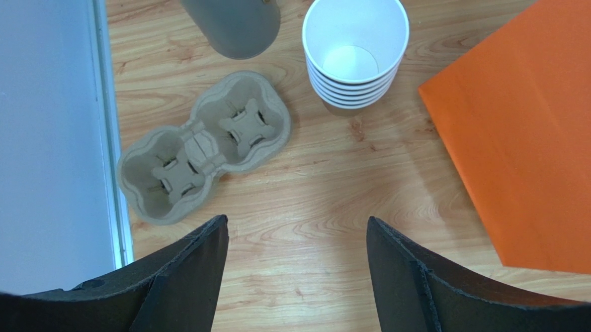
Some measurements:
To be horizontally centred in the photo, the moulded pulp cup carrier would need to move right.
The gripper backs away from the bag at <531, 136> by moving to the left.
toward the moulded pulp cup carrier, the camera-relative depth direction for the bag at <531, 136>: farther
